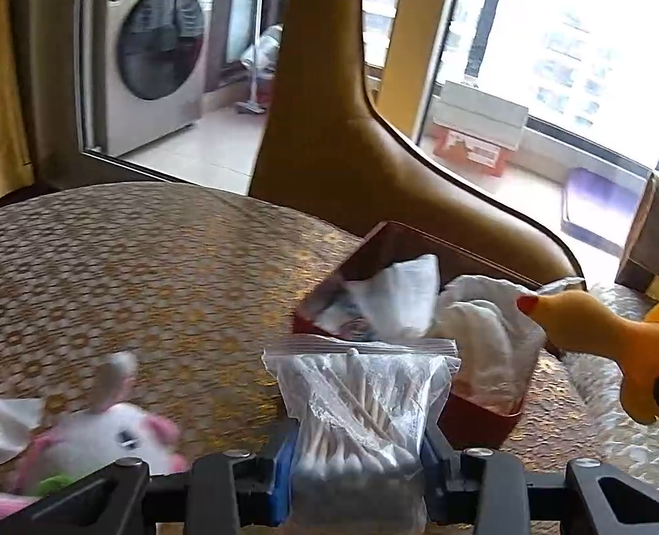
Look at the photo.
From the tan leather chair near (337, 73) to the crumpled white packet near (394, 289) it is 488 mm.
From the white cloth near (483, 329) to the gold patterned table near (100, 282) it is 339 mm.
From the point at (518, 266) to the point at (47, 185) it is 1435 mm.
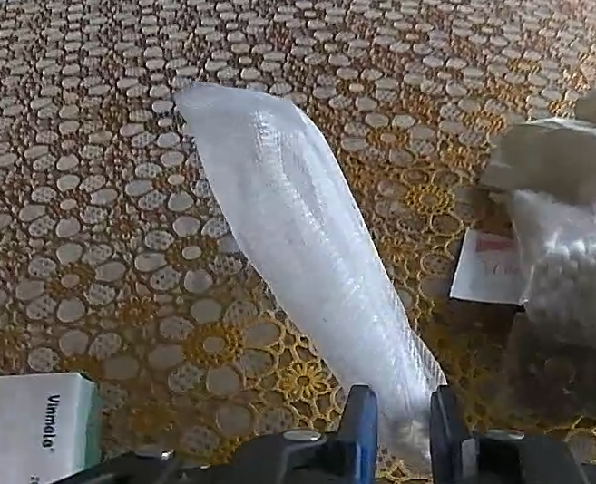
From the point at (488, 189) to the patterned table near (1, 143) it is 228 mm.
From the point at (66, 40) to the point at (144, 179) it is 159 mm.
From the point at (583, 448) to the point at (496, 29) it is 272 mm.
